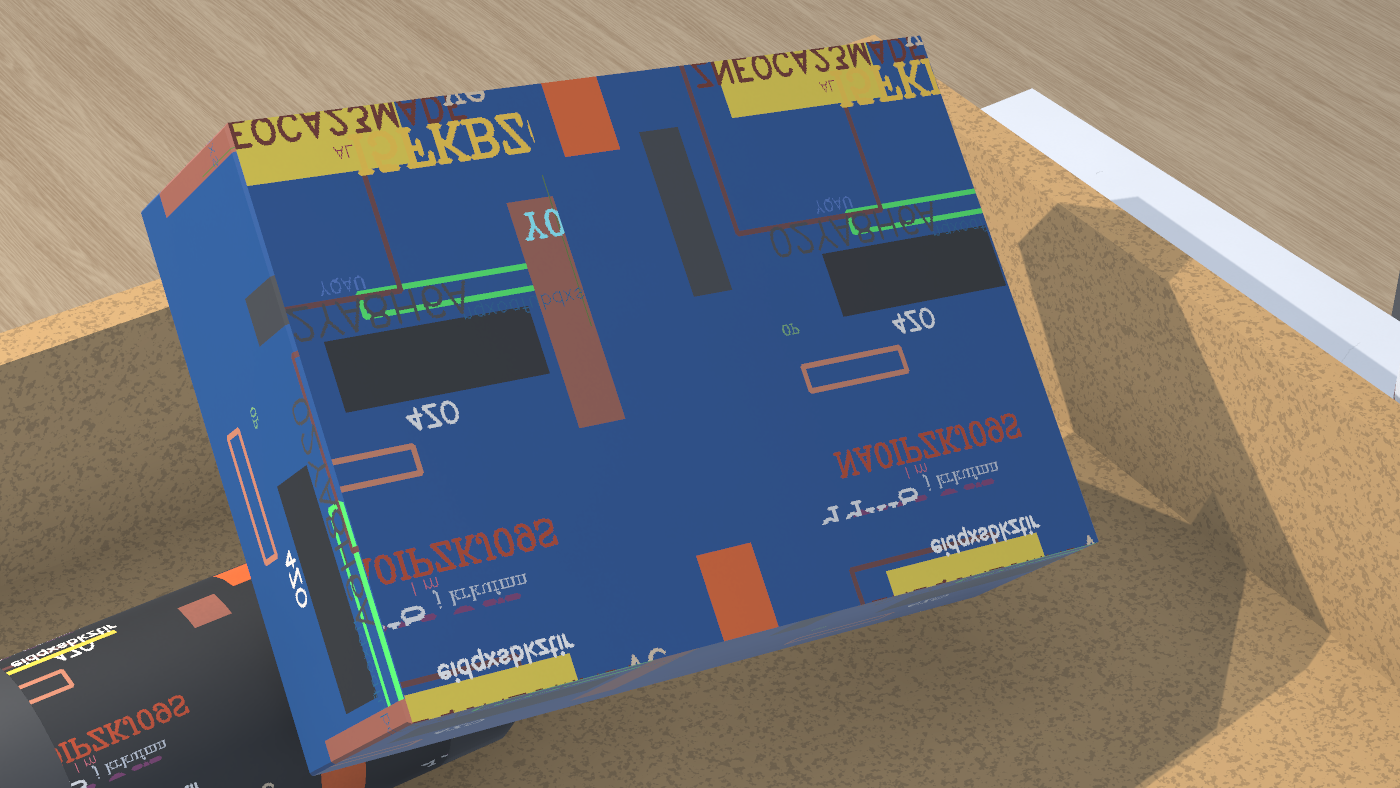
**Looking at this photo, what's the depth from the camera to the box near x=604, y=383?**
About 70.3cm.

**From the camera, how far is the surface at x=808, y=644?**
About 80.7cm.

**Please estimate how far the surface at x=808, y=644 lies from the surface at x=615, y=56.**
About 211.5cm.

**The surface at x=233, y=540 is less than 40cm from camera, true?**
No.

